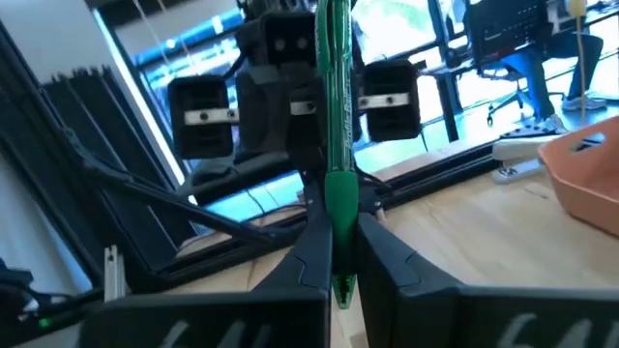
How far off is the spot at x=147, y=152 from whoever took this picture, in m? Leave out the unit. 3.002
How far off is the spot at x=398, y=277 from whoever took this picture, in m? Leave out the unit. 0.066
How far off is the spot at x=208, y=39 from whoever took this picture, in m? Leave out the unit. 2.968
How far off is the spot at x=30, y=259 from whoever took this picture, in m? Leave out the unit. 2.293
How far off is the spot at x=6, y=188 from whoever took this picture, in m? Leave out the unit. 2.289
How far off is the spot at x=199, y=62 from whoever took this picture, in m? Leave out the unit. 3.047
